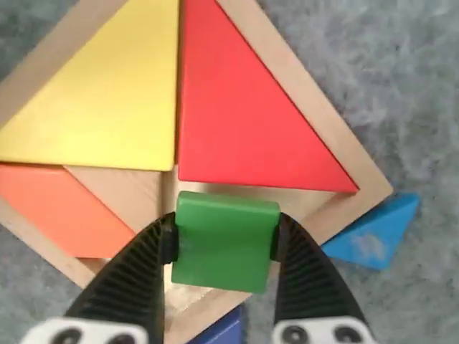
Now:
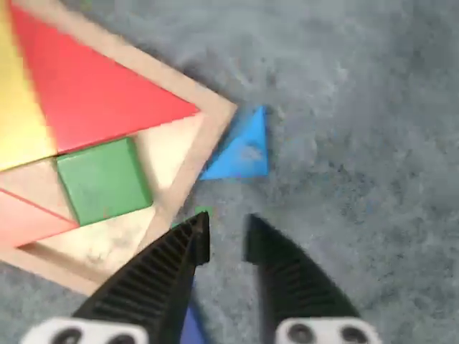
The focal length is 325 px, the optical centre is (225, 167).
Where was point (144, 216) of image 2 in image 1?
hidden
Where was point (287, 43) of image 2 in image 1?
out of view
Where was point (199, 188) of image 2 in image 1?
hidden
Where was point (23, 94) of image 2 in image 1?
[161, 89]
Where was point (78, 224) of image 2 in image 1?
hidden
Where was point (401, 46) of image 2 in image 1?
out of view
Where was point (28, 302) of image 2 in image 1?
[54, 307]
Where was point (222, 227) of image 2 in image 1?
hidden
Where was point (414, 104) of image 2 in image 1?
out of view
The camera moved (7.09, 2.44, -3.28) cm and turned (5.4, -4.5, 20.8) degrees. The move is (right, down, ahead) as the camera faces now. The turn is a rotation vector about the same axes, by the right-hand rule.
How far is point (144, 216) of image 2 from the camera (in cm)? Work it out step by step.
Match in image 1: hidden, so can't triangulate
Depth by eye ~ 16.8 cm
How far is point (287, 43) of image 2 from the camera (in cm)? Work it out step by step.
Match in image 1: out of view, so can't triangulate
Depth by eye ~ 15.9 cm
